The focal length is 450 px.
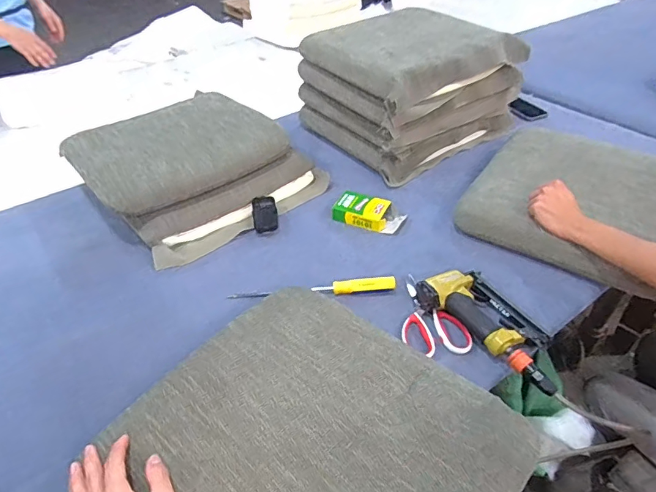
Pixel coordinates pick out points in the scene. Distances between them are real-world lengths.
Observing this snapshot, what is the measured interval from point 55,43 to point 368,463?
8.153 ft

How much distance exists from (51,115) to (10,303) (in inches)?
47.44

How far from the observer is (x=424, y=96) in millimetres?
1062

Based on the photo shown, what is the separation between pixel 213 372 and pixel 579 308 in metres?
0.617

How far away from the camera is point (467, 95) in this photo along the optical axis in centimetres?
114.6

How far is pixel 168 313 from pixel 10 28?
1.675m

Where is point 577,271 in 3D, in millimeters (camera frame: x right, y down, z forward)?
(456, 47, 828)

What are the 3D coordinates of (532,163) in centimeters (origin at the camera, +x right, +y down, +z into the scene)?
(46.5, -18.8, 103.7)

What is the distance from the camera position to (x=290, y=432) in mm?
558

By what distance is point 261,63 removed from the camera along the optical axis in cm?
216.4

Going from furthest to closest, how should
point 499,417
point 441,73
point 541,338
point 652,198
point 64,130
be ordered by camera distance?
1. point 64,130
2. point 441,73
3. point 652,198
4. point 541,338
5. point 499,417

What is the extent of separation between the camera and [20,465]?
599 mm

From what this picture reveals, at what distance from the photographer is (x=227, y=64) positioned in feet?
7.030

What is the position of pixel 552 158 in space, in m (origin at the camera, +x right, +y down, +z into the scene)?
(0.513, -0.200, 1.044)

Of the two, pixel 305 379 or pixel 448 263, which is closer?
pixel 305 379

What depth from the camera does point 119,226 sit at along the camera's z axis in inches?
39.33

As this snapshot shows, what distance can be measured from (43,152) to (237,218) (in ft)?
3.448

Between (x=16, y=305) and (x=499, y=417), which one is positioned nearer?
(x=499, y=417)

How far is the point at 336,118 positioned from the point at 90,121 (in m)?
1.089

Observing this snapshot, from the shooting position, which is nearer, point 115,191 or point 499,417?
point 499,417

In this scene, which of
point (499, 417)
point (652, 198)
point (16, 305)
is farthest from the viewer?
point (652, 198)

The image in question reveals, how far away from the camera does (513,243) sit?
891 mm

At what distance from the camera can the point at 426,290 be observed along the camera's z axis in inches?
30.26
